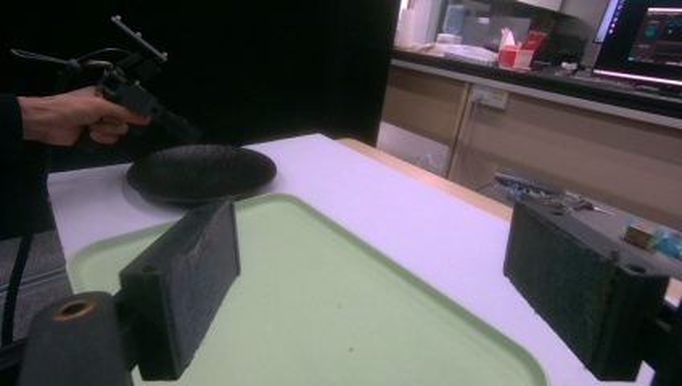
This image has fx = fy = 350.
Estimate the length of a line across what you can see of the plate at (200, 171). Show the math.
True size ≈ 20.4 cm
Opposite edges: (127, 175), (275, 175)
Size in pixels = 275 − 127 = 148 px
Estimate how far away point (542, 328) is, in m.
0.324
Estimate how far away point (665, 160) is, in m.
1.270
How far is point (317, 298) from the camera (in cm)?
32.9
